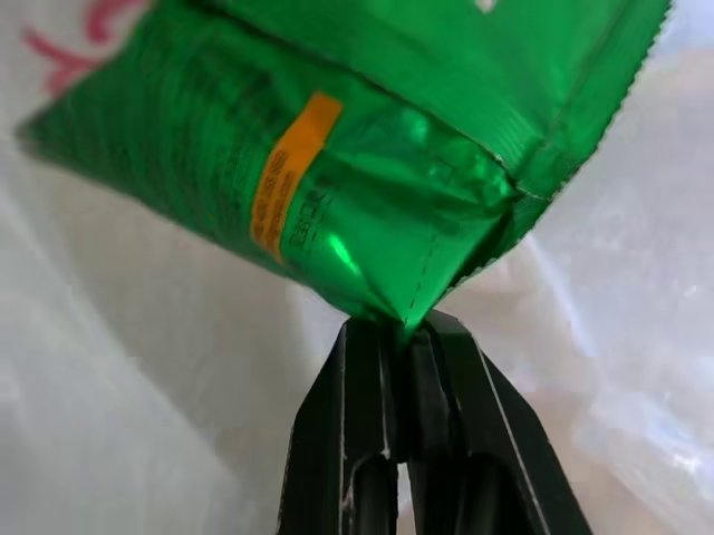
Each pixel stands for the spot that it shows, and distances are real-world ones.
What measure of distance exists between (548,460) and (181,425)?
0.125m

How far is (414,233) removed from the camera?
0.080 meters

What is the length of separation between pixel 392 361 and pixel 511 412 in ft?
0.065

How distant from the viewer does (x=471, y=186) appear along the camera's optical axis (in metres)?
0.080

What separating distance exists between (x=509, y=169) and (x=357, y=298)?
37 millimetres

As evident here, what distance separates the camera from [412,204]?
8.1cm

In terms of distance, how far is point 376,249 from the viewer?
0.263 feet

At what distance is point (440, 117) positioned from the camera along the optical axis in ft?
0.268

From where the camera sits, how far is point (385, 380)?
0.068 meters

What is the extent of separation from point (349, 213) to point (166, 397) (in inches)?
4.37

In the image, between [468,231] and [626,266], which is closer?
[468,231]

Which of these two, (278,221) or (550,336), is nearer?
(278,221)

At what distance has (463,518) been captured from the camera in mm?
62

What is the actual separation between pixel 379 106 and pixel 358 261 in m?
0.029

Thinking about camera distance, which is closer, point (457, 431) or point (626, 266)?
point (457, 431)

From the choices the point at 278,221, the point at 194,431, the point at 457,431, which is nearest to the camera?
the point at 457,431

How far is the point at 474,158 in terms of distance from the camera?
0.264 ft

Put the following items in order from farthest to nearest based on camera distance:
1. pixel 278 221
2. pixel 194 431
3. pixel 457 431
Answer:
1. pixel 194 431
2. pixel 278 221
3. pixel 457 431

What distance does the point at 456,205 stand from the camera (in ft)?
0.261

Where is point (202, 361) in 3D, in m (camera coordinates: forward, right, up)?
(0.160, -0.053, -0.035)

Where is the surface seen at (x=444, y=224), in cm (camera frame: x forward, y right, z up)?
(7.9, 1.7, 0.8)

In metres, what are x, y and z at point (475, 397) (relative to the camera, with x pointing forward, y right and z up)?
(0.065, 0.019, -0.019)
